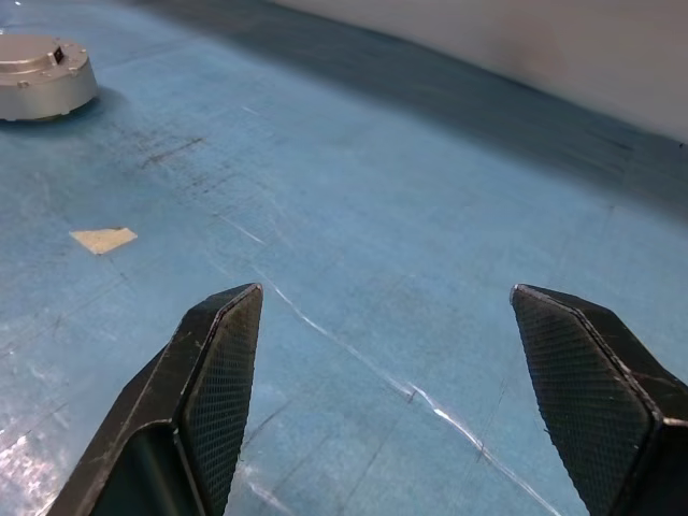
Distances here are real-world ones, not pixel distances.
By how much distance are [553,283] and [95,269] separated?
10.51 inches

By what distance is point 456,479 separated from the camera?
16.9 cm

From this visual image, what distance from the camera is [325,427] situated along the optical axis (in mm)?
180

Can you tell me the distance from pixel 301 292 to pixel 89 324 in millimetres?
105

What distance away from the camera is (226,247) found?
254 millimetres

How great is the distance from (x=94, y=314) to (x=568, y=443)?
20.8 cm

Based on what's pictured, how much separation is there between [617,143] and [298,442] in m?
0.426

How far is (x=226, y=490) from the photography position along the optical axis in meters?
0.073

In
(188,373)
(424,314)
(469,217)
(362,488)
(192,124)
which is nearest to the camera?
(188,373)

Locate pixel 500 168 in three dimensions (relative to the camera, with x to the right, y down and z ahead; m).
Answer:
(0.137, -0.076, 0.355)

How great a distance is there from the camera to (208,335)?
0.238 ft

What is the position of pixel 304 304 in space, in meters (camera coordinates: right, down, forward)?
(-0.017, 0.025, 0.228)

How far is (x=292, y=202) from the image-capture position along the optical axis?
0.292 metres

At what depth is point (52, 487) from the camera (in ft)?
0.497

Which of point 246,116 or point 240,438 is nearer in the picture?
point 240,438

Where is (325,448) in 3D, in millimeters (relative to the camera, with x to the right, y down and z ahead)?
(-5, 78, 173)

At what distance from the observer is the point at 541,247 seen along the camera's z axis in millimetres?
285

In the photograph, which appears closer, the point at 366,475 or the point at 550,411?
the point at 550,411

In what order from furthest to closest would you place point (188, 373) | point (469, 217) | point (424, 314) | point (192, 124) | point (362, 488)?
point (192, 124) > point (469, 217) > point (424, 314) > point (362, 488) > point (188, 373)

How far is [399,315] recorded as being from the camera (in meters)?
0.229

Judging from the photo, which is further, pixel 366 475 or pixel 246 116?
pixel 246 116

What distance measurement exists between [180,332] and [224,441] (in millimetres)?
20

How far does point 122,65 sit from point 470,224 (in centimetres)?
35.7
